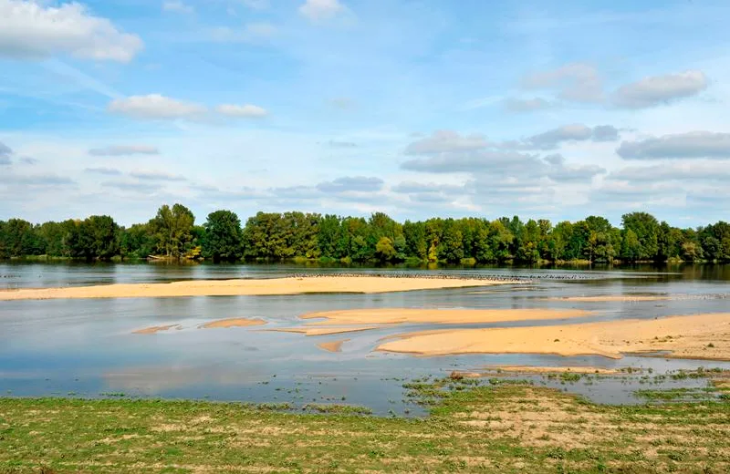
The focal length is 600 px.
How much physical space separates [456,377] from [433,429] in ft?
20.4

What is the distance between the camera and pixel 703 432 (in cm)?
1333

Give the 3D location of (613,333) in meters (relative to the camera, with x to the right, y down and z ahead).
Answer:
(12.42, 4.81, 30.20)

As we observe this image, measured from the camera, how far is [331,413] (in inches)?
618

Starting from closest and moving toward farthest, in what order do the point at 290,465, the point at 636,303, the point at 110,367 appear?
the point at 290,465 → the point at 110,367 → the point at 636,303

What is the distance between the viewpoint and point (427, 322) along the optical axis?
118ft

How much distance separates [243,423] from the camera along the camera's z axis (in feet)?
47.7

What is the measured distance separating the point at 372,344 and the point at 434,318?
10.2m

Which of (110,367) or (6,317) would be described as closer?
(110,367)

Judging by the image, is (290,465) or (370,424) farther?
(370,424)

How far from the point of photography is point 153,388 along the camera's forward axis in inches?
761

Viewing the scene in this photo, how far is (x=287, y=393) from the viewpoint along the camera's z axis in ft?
60.4

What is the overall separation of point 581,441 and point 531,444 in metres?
1.13

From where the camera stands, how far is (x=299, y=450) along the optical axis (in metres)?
12.3

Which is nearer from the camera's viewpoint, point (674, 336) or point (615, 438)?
point (615, 438)

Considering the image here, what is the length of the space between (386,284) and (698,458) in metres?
60.7

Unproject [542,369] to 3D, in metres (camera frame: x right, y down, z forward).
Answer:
(6.31, 4.72, 21.50)

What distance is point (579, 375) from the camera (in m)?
20.4

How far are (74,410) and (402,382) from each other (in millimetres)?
9691

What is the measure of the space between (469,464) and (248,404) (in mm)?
7510

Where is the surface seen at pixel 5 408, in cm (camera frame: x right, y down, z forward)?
(-938, 448, 1575)

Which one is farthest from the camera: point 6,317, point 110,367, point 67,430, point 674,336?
point 6,317

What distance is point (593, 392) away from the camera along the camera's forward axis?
1795cm
